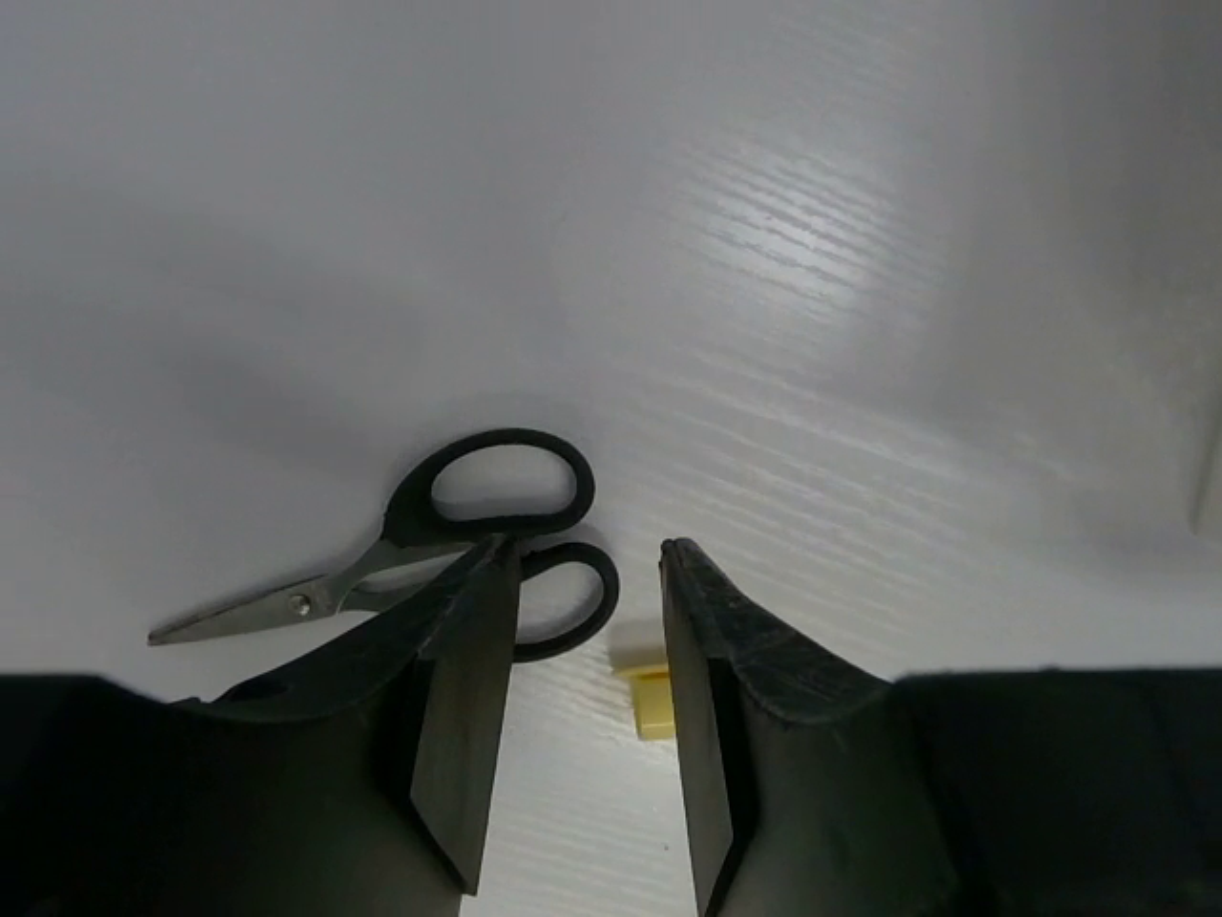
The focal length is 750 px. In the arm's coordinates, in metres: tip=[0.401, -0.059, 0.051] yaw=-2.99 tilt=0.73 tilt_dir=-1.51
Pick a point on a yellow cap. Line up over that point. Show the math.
Yellow cap: pixel (652, 679)
Going straight down, the gripper lands at: (581, 515)
Error right in the image ≈ 0.016 m
Error up in the image ≈ -0.040 m
Image right, in the arm's axes = (cos(yaw), sin(yaw)) = (cos(-2.99), sin(-2.99)) = (-0.989, -0.151)
Image up, in the arm's axes = (-sin(yaw), cos(yaw)) = (0.151, -0.989)
Move = error right × image right + error up × image up = 0.016 × (-0.989, -0.151) + (-0.040) × (0.151, -0.989) = (-0.022, 0.037) m
New position = tip + move = (0.401, -0.059) + (-0.022, 0.037) = (0.379, -0.022) m
Length of the move = √((-0.022)² + 0.037²) = 0.043 m
Lined up before the move (within 0.02 m)? 0.043 ≥ 0.02, so no
